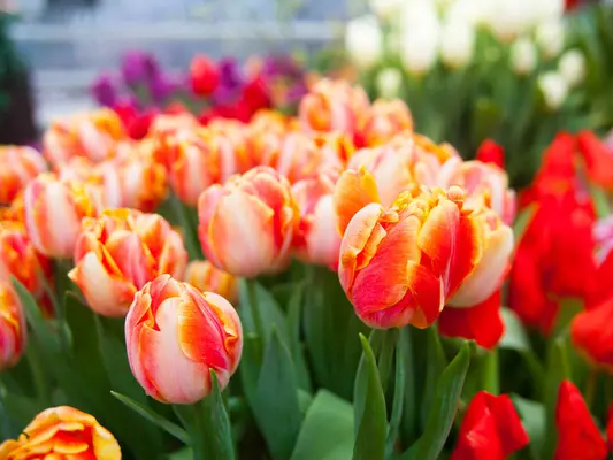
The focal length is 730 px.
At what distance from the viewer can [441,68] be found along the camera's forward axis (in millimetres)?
1047

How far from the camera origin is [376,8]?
4.19 feet

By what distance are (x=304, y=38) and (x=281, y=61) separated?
747 millimetres

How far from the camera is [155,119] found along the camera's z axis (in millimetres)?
707

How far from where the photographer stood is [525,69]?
1014mm

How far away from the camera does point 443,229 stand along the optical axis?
0.92 ft

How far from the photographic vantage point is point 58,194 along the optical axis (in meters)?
0.39

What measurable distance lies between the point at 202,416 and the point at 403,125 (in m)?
0.31

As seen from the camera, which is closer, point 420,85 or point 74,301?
point 74,301

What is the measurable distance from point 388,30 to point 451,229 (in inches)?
43.5

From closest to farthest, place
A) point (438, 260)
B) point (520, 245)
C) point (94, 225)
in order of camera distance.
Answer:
point (438, 260) → point (94, 225) → point (520, 245)

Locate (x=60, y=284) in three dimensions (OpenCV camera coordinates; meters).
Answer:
(-0.15, 0.03, 0.46)

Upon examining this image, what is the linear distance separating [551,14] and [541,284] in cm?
68

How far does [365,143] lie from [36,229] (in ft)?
0.81

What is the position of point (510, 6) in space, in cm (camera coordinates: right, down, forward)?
(28, -31, 100)

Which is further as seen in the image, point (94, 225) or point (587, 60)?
point (587, 60)

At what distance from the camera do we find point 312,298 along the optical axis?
0.43 m

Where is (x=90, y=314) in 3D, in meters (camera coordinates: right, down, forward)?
(-0.12, 0.05, 0.40)

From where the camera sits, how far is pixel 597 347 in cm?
42

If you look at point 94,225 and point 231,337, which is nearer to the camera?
point 231,337

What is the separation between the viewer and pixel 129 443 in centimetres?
40

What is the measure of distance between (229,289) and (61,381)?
10 cm

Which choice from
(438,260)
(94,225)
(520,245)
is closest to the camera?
(438,260)
